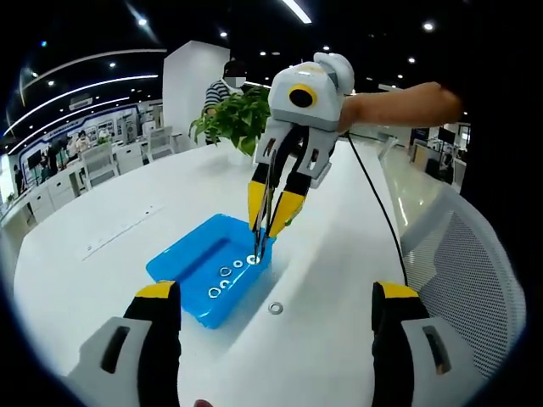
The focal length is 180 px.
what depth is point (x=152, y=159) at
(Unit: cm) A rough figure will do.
209
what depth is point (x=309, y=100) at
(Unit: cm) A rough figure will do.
14
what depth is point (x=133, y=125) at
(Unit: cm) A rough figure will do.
216
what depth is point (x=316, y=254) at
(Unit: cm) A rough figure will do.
30
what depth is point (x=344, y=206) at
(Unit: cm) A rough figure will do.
45
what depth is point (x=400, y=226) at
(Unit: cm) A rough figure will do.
180
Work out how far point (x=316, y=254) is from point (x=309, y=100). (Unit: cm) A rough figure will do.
25
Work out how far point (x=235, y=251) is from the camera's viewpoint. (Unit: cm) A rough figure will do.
30
